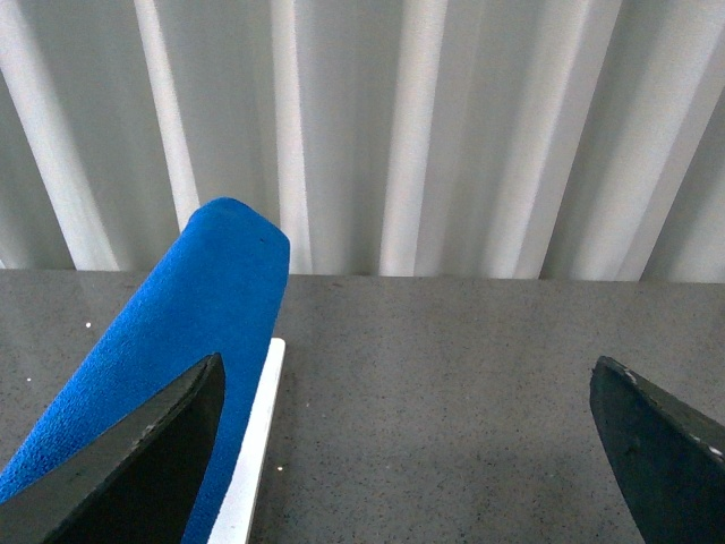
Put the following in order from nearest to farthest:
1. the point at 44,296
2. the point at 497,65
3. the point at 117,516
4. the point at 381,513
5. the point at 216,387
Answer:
the point at 117,516, the point at 216,387, the point at 381,513, the point at 497,65, the point at 44,296

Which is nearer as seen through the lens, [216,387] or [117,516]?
[117,516]

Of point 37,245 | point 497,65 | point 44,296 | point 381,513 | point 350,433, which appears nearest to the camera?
point 381,513

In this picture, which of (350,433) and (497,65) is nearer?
(350,433)

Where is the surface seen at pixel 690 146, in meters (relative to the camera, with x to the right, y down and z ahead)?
(0.421, -0.169, 0.574)

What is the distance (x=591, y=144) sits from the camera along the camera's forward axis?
0.599 meters

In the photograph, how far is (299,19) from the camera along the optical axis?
1.532 ft

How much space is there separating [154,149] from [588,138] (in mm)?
569

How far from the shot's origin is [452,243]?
66.8 cm

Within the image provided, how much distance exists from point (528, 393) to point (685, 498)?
42.4cm

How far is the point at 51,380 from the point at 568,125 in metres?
0.648

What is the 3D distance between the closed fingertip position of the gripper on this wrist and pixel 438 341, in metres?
0.450

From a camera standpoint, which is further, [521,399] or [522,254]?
[522,254]

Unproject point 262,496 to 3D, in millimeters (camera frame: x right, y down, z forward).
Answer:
(-80, 175, 361)

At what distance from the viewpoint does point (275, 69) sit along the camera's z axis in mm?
514

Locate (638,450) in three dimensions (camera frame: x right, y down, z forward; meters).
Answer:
(0.052, 0.033, 0.085)

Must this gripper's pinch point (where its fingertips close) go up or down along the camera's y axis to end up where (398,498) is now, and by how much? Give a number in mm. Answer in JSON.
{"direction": "down", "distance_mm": 157}

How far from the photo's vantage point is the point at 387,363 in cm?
50.4

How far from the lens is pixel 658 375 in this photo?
1.670 feet

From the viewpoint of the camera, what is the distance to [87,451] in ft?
0.227

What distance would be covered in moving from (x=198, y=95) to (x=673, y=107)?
564 millimetres

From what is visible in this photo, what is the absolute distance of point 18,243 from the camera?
642 mm

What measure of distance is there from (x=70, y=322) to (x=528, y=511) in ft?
1.771

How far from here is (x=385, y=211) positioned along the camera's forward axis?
2.048ft

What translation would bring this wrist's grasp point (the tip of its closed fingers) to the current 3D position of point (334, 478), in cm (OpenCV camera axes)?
(-3.2, 14.6, 27.6)

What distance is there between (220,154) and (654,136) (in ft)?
1.800

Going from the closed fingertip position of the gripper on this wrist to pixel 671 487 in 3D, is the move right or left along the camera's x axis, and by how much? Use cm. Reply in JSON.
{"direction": "right", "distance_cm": 4.5}
